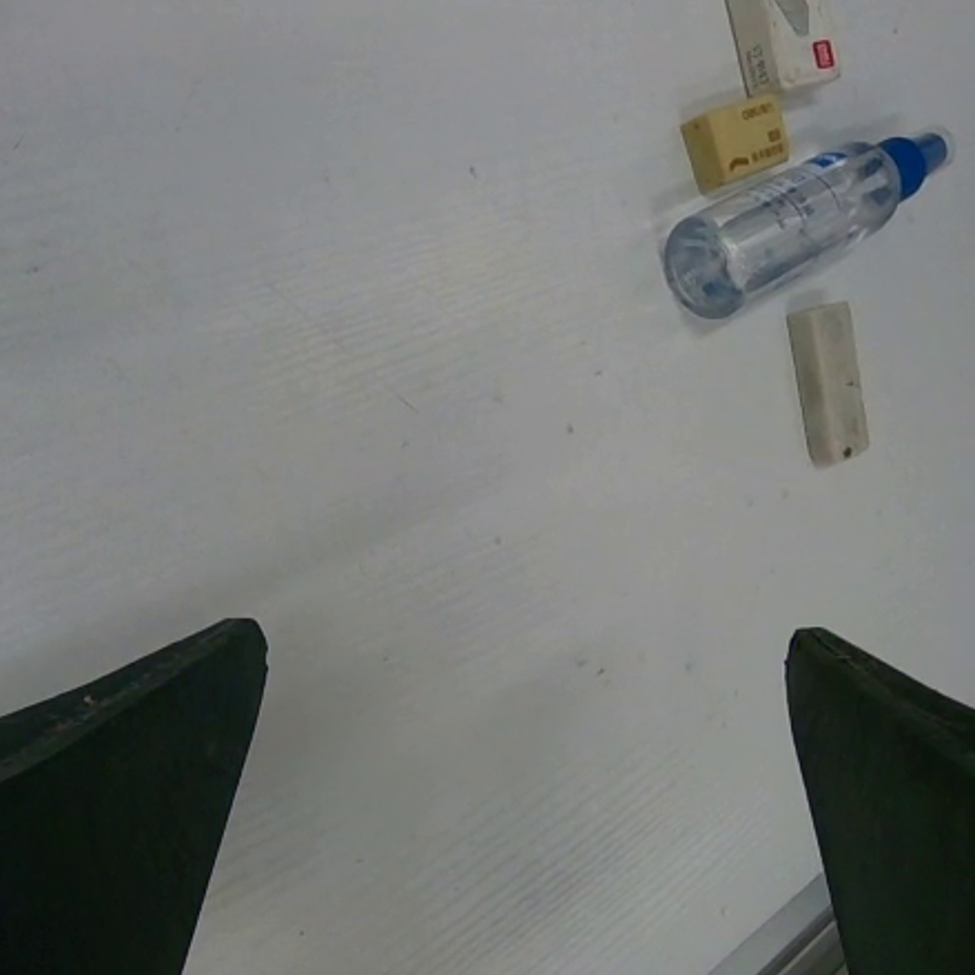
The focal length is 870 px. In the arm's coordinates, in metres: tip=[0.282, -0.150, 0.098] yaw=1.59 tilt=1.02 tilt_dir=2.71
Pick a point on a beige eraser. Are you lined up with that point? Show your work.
Beige eraser: at (734, 140)
Where the gripper would land if lowered vertically: (341, 607)
Offset right in the picture ≈ 0.118 m
Offset up in the picture ≈ 0.140 m
Picture right, in the arm's axes = (cos(yaw), sin(yaw)) = (cos(1.59), sin(1.59)) = (-0.019, 1.000)
Picture up, in the arm's axes = (-sin(yaw), cos(yaw)) = (-1.000, -0.019)
Move = offset right * picture right + offset up * picture up = 0.118 * (-0.019, 1.000) + 0.140 * (-1.000, -0.019) = (-0.142, 0.115) m
Goal = tip + move = (0.282, -0.150) + (-0.142, 0.115) = (0.140, -0.035) m
Length of the move = sqrt((-0.142)^2 + 0.115^2) = 0.183 m
Lined up (within 0.02 m)? 0.183 >= 0.02, so no
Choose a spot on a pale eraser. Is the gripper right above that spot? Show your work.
Pale eraser: at (823, 340)
Where the gripper would land if lowered vertically: (341, 607)
Offset right in the picture ≈ 0.165 m
Offset up in the picture ≈ 0.085 m
Picture right, in the arm's axes = (cos(yaw), sin(yaw)) = (cos(1.59), sin(1.59)) = (-0.019, 1.000)
Picture up, in the arm's axes = (-sin(yaw), cos(yaw)) = (-1.000, -0.019)
Move = offset right * picture right + offset up * picture up = 0.165 * (-0.019, 1.000) + 0.085 * (-1.000, -0.019) = (-0.088, 0.163) m
Goal = tip + move = (0.282, -0.150) + (-0.088, 0.163) = (0.194, 0.013) m
Length of the move = sqrt((-0.088)^2 + 0.163^2) = 0.185 m
Lined up (within 0.02 m)? 0.185 >= 0.02, so no
